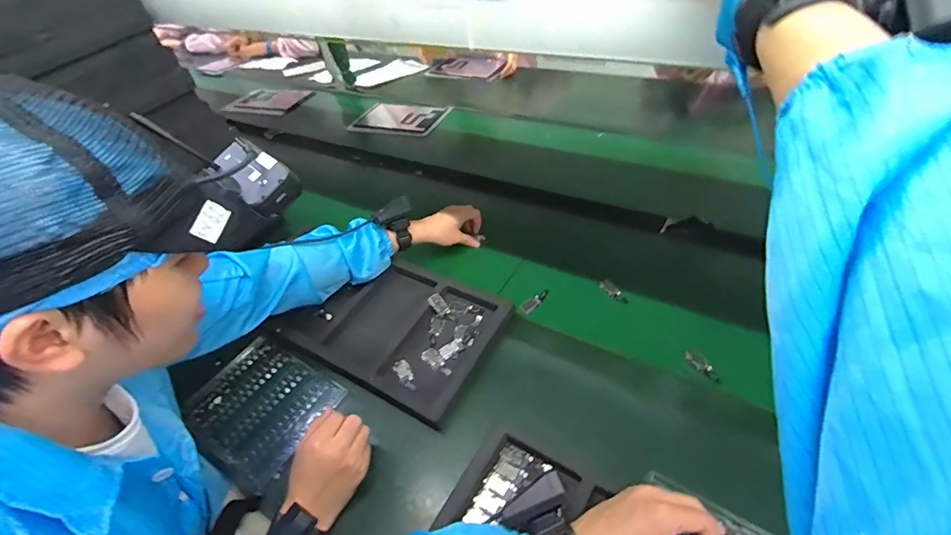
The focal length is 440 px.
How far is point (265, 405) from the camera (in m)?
0.652
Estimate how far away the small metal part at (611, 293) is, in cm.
73.1
